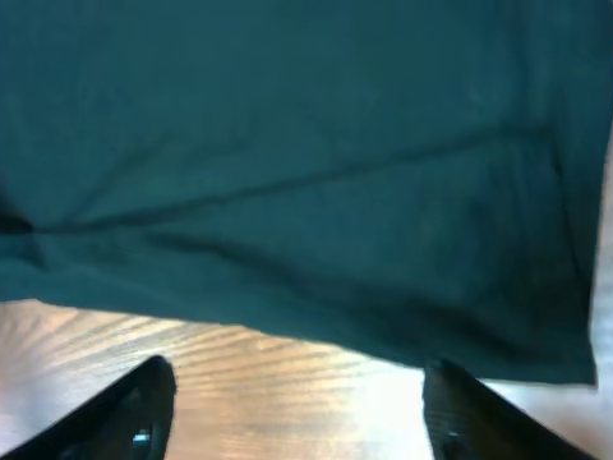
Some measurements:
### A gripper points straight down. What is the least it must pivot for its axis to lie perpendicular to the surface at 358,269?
About 3 deg.

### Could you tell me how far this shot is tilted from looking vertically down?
About 31 deg.

